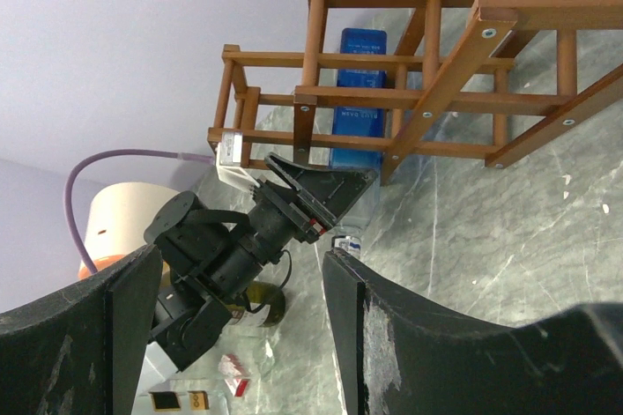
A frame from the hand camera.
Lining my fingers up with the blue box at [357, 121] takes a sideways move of 13.0 centimetres right.
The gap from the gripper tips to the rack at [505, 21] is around 19.7 centimetres.
